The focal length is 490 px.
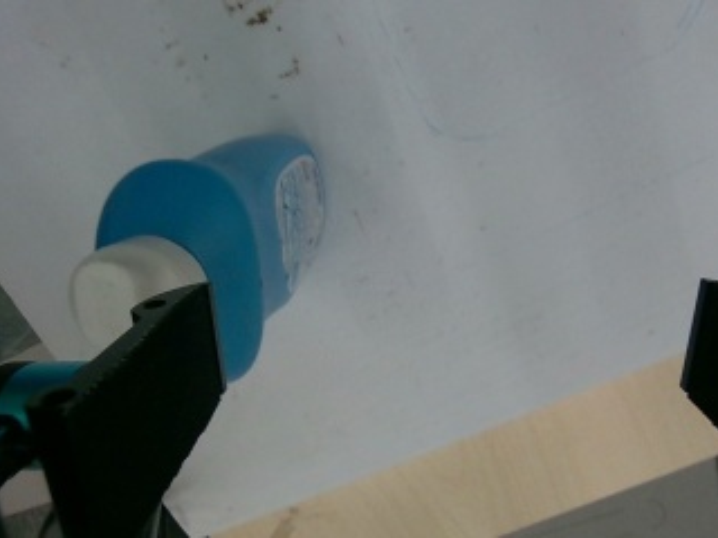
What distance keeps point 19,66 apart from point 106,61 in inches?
2.06

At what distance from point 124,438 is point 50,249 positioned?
1.046ft

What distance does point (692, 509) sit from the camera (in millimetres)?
1069

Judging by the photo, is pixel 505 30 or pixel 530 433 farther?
pixel 530 433

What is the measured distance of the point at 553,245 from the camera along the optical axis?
1.015 ft

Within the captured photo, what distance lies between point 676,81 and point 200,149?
0.291m

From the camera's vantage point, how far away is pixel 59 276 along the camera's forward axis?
34.1 centimetres

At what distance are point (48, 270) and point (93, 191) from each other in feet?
0.214

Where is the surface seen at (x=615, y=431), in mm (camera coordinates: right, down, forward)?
(191, 121, 347)

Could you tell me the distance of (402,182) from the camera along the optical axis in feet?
1.002

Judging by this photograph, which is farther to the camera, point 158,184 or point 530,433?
point 530,433

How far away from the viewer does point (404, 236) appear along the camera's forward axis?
315mm

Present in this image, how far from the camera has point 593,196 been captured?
29.8 centimetres

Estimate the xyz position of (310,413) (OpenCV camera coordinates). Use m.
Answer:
(-0.034, 0.105, 0.359)

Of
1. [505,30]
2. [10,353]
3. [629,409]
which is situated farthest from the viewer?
[10,353]

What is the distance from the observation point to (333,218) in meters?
0.316

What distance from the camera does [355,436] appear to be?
36.2cm

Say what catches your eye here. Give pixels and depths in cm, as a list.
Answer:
- bottle (221,240): 15.2 cm
